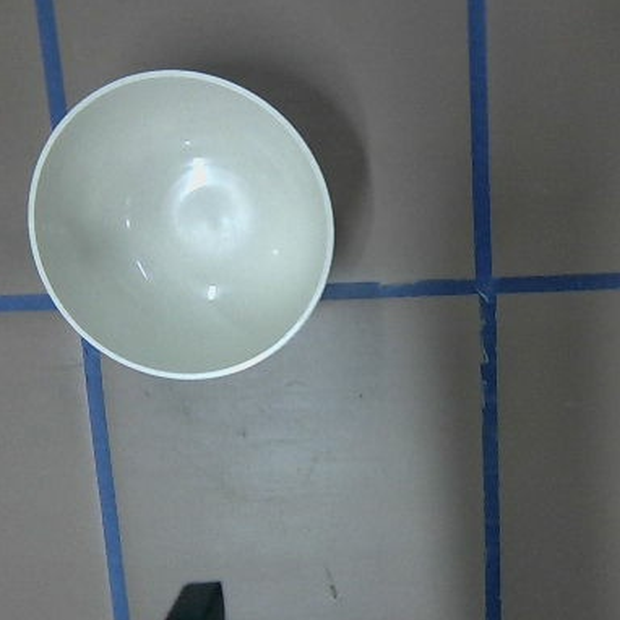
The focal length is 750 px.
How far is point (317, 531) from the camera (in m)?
0.482
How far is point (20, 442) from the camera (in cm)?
47.0
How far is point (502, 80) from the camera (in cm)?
42.7
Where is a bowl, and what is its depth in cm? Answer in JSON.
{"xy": [180, 219], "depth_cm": 44.3}
